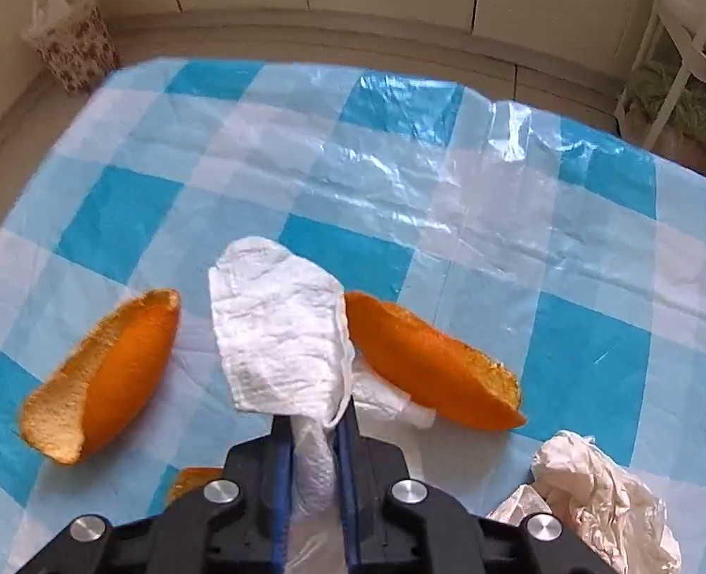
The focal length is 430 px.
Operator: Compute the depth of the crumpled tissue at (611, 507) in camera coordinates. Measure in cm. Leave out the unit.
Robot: 9.6
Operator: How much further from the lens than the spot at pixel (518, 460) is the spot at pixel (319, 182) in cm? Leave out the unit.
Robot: 5.2
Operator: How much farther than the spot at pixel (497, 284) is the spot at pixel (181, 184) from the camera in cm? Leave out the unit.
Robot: 2.9
